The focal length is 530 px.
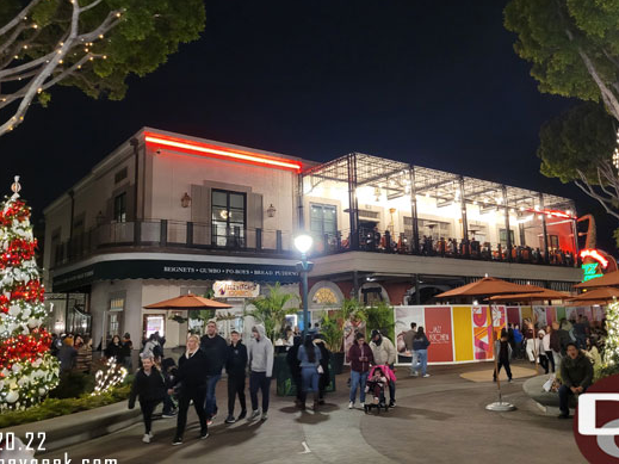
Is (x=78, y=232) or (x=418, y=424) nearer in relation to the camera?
(x=418, y=424)

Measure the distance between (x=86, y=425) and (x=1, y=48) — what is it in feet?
22.6

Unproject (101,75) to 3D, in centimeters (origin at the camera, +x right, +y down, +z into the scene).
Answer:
(-449, -338, 1142)

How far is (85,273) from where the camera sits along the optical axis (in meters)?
22.3

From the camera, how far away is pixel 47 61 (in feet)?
32.3

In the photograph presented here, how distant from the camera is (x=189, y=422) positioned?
1027 centimetres

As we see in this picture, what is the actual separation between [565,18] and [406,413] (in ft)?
35.9

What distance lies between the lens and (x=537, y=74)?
15.1 metres

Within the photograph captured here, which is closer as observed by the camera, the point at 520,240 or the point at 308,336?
the point at 308,336

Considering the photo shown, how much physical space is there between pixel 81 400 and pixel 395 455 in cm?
617

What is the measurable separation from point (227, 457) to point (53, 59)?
288 inches

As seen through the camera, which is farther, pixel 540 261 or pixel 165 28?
pixel 540 261

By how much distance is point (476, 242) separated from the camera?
2812cm

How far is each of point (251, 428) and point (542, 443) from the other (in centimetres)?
484

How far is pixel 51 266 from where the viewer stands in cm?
3083

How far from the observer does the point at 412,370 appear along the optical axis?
17.3 meters

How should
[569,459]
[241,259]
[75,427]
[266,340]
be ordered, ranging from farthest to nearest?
[241,259], [266,340], [75,427], [569,459]

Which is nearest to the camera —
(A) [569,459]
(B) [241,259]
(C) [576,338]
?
(A) [569,459]

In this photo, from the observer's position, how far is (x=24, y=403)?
969cm

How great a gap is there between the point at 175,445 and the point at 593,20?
40.4ft

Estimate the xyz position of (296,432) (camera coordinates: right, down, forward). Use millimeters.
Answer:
(-220, 3422, 9060)

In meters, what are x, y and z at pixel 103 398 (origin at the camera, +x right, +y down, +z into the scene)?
(-4.06, 3.29, 10.53)

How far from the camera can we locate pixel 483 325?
20961 millimetres
